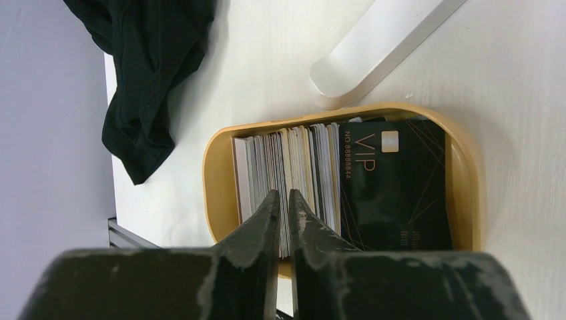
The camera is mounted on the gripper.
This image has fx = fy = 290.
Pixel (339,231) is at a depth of 158 millimeters.
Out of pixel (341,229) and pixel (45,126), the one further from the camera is pixel (45,126).
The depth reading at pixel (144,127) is 290 millimeters.
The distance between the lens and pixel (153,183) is 392 millimeters.
